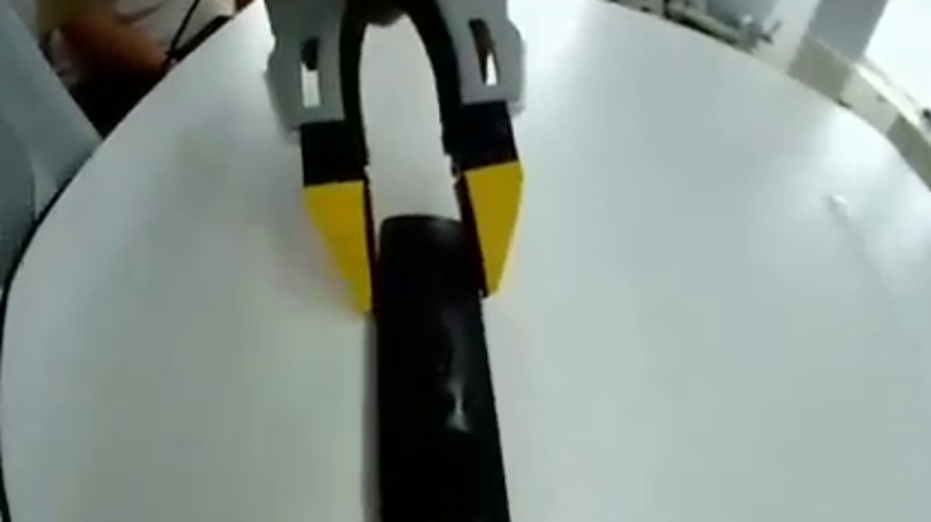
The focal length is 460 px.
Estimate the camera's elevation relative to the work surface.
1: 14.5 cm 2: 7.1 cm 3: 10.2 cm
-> 1
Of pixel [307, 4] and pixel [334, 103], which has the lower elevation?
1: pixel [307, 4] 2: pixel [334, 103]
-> 2
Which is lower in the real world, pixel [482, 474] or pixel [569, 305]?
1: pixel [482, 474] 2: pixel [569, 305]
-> 2
